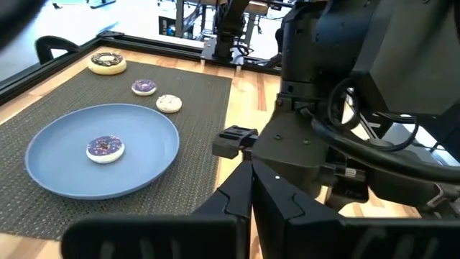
Would swinging the camera right bring the dark brown donut at pixel column 108, row 63 closer to the middle of the image?
No.
If a horizontal line swept up the image from its bottom edge, which would it touch first, the purple mini donut at pixel column 105, row 148 or the cream mini at pixel column 169, row 102?
The purple mini donut.
To move the blue plate at pixel column 65, row 169 away from the middle of the image, do I slide it right or left?
Left.
